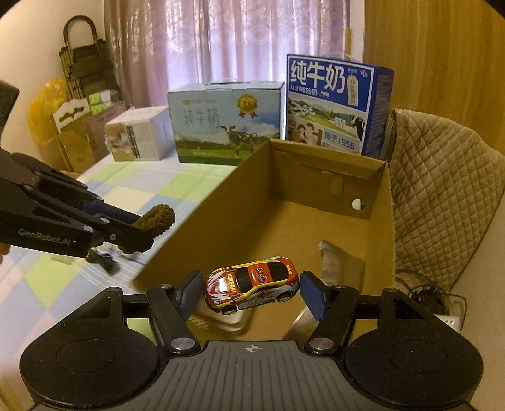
Estimate the red-and-yellow toy car's real width, not how big it looks in the image. (Unit: centimeters) Answer: 2.5 centimetres
Longest side of the red-and-yellow toy car — how long? (Unit: centimeters) Answer: 5.5 centimetres
In the actual world, the white box at (139, 134) is how far from the red-and-yellow toy car at (234, 289)? (Unit: centimeters) Answer: 61.9 centimetres
Estimate the camera's range to the red-and-yellow toy car. (Unit: centimeters) Answer: 12.8 centimetres
Can you tell me which is farther away, the white box at (139, 134) or the cardboard box at (337, 100)? Answer: The white box
